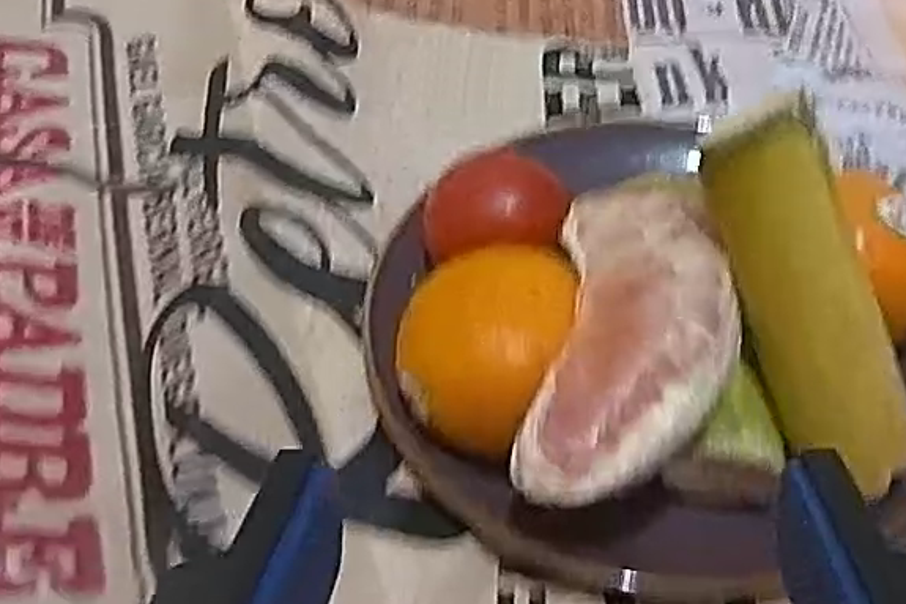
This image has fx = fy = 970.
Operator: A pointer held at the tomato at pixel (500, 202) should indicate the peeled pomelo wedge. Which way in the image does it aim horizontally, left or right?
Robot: right
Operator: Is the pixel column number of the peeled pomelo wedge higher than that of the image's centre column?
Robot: yes
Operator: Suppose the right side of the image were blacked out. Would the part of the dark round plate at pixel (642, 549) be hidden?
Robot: yes
